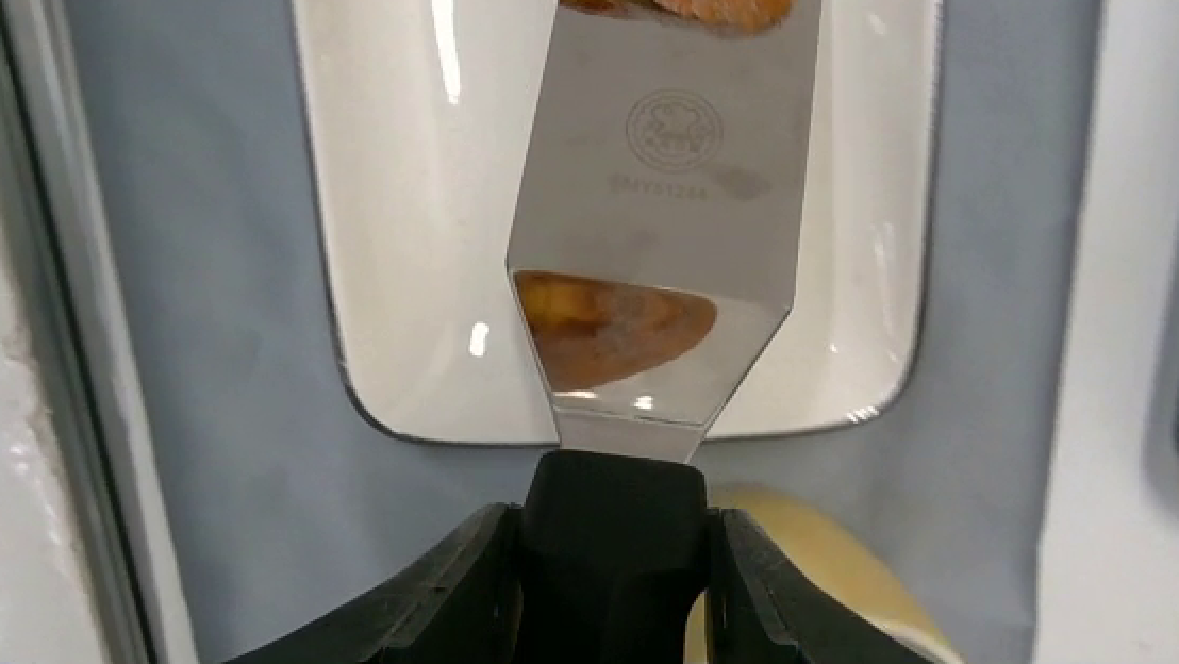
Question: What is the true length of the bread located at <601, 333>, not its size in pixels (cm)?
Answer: I'd guess 3.4 cm.

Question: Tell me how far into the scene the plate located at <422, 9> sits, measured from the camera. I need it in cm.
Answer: Close to 20.3 cm.

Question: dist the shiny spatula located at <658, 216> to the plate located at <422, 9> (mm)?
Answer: Looks like 91 mm.

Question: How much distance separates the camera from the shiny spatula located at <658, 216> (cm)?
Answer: 16.5 cm or so.

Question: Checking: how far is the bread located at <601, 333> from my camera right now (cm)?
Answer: Roughly 15.9 cm from the viewpoint.

